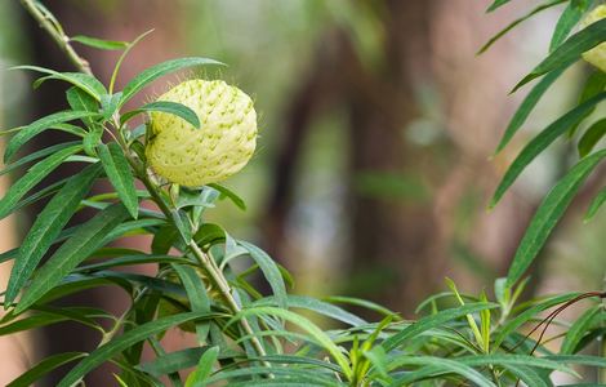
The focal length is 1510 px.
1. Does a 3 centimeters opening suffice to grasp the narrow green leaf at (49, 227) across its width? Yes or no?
Yes.
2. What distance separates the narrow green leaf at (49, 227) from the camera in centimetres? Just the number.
77.5
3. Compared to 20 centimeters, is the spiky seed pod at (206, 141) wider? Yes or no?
No.
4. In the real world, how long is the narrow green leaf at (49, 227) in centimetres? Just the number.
8.4
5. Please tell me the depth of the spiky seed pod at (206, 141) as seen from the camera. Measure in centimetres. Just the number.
80.1
